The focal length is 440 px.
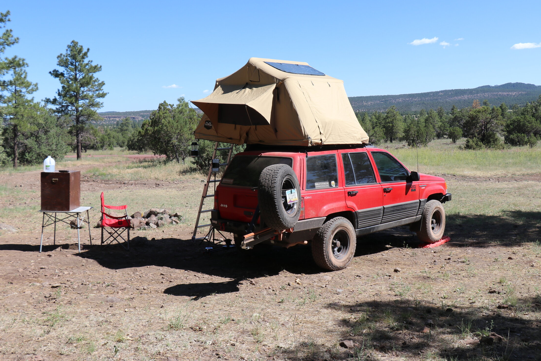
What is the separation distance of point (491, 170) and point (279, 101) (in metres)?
19.8

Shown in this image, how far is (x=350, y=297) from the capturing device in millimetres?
5614

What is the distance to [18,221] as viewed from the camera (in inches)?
440

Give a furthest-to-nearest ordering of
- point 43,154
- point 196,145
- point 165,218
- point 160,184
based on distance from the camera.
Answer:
point 43,154, point 160,184, point 165,218, point 196,145

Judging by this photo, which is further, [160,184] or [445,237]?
[160,184]

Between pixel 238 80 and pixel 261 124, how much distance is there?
107cm

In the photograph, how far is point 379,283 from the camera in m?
6.19

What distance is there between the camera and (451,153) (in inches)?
1212

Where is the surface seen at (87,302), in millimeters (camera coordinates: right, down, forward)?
(-2235, 1496, 5312)

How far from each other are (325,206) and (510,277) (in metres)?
2.76

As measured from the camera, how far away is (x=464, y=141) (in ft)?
189

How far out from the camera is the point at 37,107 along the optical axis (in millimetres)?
35848

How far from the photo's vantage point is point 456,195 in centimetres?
1524

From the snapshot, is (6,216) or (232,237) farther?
(6,216)

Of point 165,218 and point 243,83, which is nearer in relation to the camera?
point 243,83

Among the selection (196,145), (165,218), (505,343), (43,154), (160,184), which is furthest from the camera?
(43,154)

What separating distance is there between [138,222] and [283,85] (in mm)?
5534

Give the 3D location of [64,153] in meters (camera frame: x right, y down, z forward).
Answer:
(-19.50, -2.54, 40.99)

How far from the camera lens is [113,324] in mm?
4613

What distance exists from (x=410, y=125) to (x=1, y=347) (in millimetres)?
61272

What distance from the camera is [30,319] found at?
4.66m

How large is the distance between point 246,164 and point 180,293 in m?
2.22

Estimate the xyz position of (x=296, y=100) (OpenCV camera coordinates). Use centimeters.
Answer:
(39, -124, 679)
